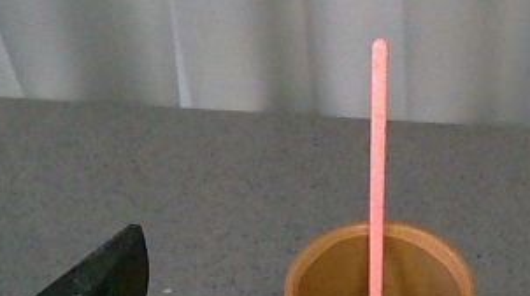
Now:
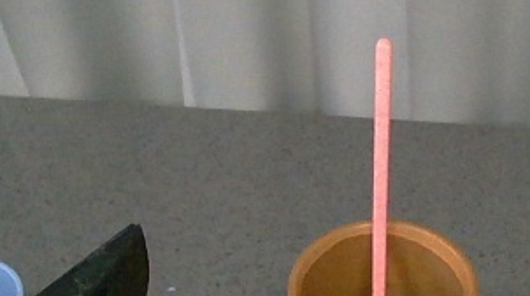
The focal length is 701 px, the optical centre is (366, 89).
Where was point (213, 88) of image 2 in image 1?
[209, 89]
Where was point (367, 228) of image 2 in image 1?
[364, 229]
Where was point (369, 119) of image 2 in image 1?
[366, 120]
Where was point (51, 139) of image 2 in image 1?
[47, 140]
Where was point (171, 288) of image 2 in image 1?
[167, 289]
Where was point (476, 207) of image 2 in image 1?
[473, 208]
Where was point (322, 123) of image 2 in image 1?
[318, 124]
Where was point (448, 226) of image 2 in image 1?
[445, 227]
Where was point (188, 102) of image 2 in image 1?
[185, 103]
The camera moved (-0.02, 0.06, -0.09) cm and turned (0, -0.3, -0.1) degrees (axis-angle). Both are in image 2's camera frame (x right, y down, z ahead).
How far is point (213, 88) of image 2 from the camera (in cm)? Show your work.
Match in image 1: (209, 89)
Lens distortion: small
With the camera's turn undone = (209, 89) rotated by (0, 0.3, 0.1) degrees = (213, 89)
Parallax in y = 89 - 88 = 1 px, too small to triangulate
Estimated depth ≈ 66.2 cm
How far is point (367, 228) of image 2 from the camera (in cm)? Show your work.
Match in image 1: (364, 229)
Lens distortion: small
With the camera's turn undone = (364, 229) rotated by (0, 0.3, 0.1) degrees = (367, 229)
Parallax in y = 229 - 228 = 1 px, too small to triangulate
Estimated depth ≈ 32.2 cm
